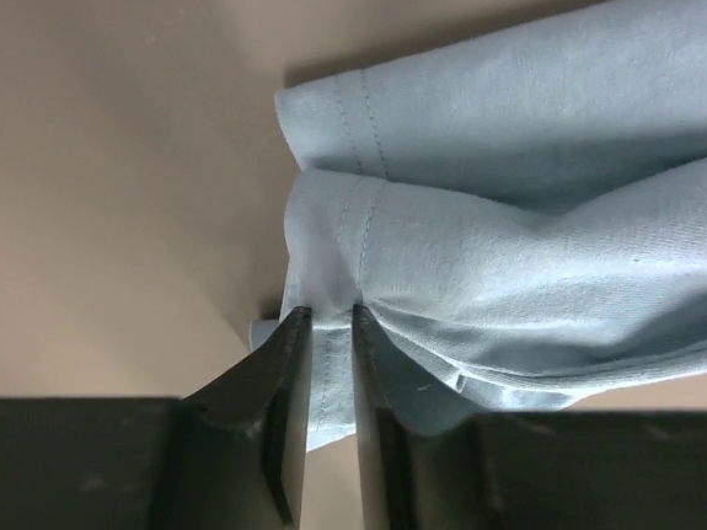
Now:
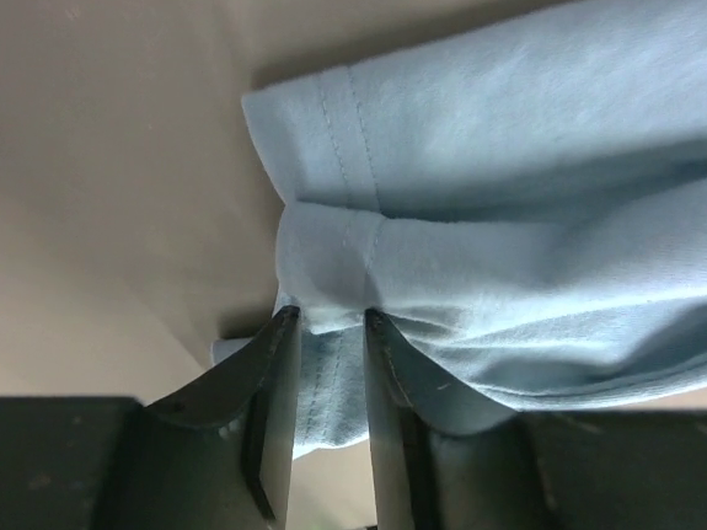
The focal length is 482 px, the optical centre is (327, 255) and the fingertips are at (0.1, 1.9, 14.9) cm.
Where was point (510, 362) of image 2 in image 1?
[510, 342]
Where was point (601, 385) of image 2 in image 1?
[600, 366]
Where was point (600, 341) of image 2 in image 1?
[597, 318]
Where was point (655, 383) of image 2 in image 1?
[655, 365]
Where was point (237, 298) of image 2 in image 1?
[273, 279]
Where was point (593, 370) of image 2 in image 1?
[592, 351]
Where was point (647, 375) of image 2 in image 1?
[647, 358]
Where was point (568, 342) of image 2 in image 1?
[566, 320]
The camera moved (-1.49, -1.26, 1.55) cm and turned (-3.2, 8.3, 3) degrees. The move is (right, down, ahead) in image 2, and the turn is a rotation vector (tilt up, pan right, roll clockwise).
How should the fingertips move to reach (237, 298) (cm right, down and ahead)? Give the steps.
In image 1: (273, 279)
Lens distortion: small
Corrected for the turn = (273, 279) rotated by (3.2, -8.3, -3) degrees = (201, 257)
Disparity in y = 257 - 298 = -41 px
Pixels from centre = 257 - 255 = 2 px
Depth = (focal length * move down - pixels from centre * move ahead) / disparity = (482 * (-1.26) - 2 * 1.55) / (-41) = (-607.32 - 3.1) / (-41) = -610.42 / (-41) = 14.9 cm
Right of the camera = (x - centre x) * depth / focal length = (237 - 327) * 14.9 / 482 = -2.8 cm
Down from the camera = (y - centre y) * depth / focal length = (298 - 255) * 14.9 / 482 = 1.3 cm
From the fingertips = (right, down, depth) - fingertips = (-2.8, 1.3, 14.9) - (0.1, 1.9, 14.9) = (-2.9, -0.6, 0.0) cm
Between the fingers? maybe
